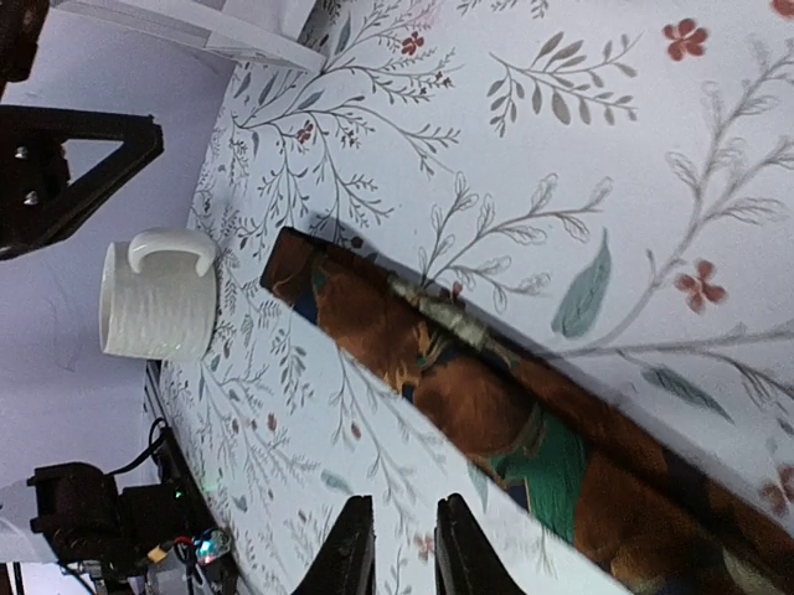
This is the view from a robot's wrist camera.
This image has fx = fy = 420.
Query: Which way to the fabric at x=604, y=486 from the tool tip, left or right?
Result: right
